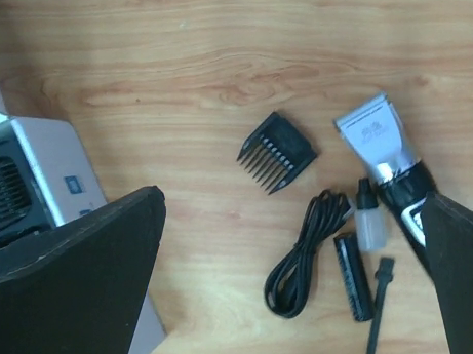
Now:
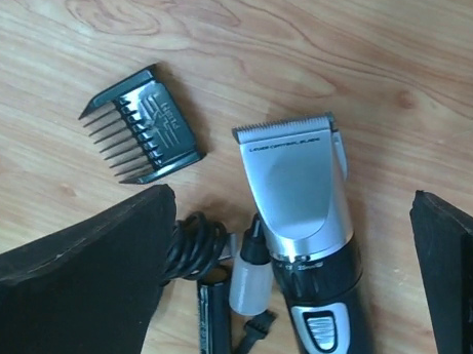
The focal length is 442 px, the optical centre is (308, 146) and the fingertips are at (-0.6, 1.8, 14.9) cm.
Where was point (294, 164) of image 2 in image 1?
[373, 125]
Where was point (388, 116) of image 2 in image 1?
[415, 93]
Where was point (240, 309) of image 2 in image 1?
[368, 246]
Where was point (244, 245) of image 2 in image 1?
[358, 201]
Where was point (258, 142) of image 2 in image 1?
[349, 122]
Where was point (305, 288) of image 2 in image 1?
[403, 197]
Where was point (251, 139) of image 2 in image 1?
[345, 122]
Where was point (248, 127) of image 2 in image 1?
[341, 116]
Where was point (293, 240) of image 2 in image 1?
[387, 162]
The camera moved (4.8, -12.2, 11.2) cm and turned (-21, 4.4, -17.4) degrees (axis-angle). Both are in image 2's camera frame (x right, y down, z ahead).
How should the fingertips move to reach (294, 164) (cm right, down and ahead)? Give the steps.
Same point in image 1: (373, 125)
Lens distortion: small
Corrected for the turn = (373, 125) rotated by (21, -4.4, 17.4) degrees = (372, -27)
Parallax in y = -27 − 164 = -191 px
Pixels from centre = -27 − 146 = -173 px
Depth = (focal length × move down − pixels from centre × move ahead) ÷ parallax = (442 × (-12.2) − (-173) × 11.2) ÷ (-191) = (-5392.4 − (-1937.6)) ÷ (-191) = -3454.8 ÷ (-191) = 18.1 cm
Right of the camera = (x − centre x) × depth ÷ focal length = (294 − 308) × 18.1 ÷ 442 = -0.6 cm
Down from the camera = (y − centre y) × depth ÷ focal length = (164 − 146) × 18.1 ÷ 442 = 0.7 cm
Offset = (right, down, depth) − fingertips = (-0.6, 0.7, 18.1) − (-0.6, 1.8, 14.9) = (0.0, -1.1, 3.2) cm
Would the fingertips close on that exact spot? no
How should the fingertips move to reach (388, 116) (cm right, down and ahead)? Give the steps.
Same point in image 1: (415, 93)
Lens distortion: small
Corrected for the turn = (415, 93) rotated by (21, -4.4, 17.4) degrees = (427, -47)
Parallax in y = -47 − 116 = -163 px
Pixels from centre = -47 − 146 = -193 px
Depth = (focal length × move down − pixels from centre × move ahead) ÷ parallax = (442 × (-12.2) − (-193) × 11.2) ÷ (-163) = (-5392.4 − (-2161.6)) ÷ (-163) = -3230.8 ÷ (-163) = 19.8 cm
Right of the camera = (x − centre x) × depth ÷ focal length = (388 − 308) × 19.8 ÷ 442 = 3.6 cm
Down from the camera = (y − centre y) × depth ÷ focal length = (116 − 146) × 19.8 ÷ 442 = -1.3 cm
Offset = (right, down, depth) − fingertips = (3.6, -1.3, 19.8) − (-0.6, 1.8, 14.9) = (4.2, -3.1, 4.9) cm
Would the fingertips close on that exact spot? no
